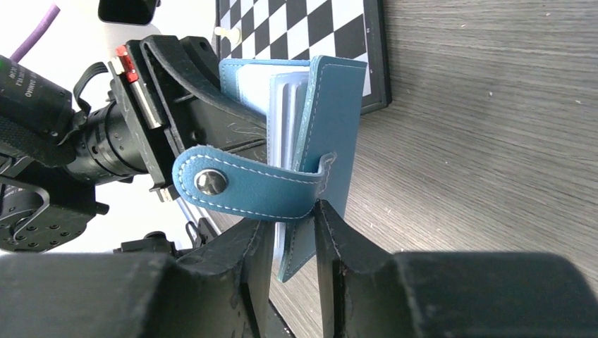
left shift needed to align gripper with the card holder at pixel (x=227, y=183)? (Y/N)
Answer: Y
